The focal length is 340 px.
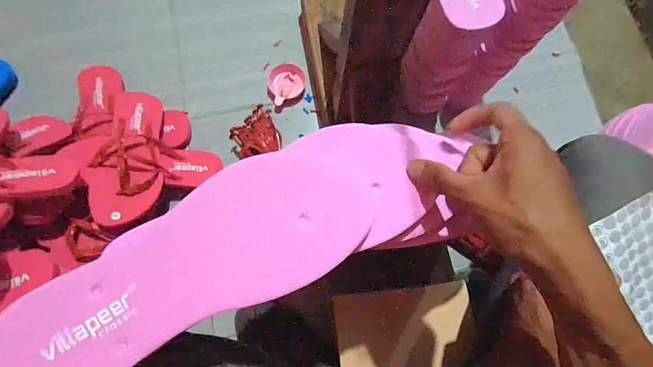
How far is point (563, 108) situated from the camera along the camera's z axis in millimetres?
715

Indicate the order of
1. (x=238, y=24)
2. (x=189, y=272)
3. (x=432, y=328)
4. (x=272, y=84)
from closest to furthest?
(x=189, y=272)
(x=432, y=328)
(x=272, y=84)
(x=238, y=24)

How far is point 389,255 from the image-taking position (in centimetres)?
49.8

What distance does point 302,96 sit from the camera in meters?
0.663

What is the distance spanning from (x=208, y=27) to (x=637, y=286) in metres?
0.845

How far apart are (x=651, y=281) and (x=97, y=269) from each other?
0.449 m

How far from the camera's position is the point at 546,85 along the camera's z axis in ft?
2.373

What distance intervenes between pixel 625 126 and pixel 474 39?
1.185ft

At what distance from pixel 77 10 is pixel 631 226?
950 millimetres

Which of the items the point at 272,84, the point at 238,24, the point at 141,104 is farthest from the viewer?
the point at 238,24

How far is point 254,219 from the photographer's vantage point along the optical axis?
23.4 centimetres

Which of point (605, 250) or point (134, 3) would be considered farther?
point (134, 3)

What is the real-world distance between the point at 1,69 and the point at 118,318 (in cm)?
65.5

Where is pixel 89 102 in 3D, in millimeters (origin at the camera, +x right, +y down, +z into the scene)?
(-416, -142, 601)

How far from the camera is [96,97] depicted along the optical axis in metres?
0.609

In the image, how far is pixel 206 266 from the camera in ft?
0.741

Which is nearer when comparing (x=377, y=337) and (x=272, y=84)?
(x=377, y=337)

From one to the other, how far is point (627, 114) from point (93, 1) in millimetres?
1055

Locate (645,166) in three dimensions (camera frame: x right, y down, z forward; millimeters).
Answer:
(317, -16, 329)

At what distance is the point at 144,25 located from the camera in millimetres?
708

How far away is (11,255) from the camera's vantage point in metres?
0.425

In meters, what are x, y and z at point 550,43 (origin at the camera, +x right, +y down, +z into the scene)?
(0.473, -0.294, 0.707)

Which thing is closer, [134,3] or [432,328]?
[432,328]
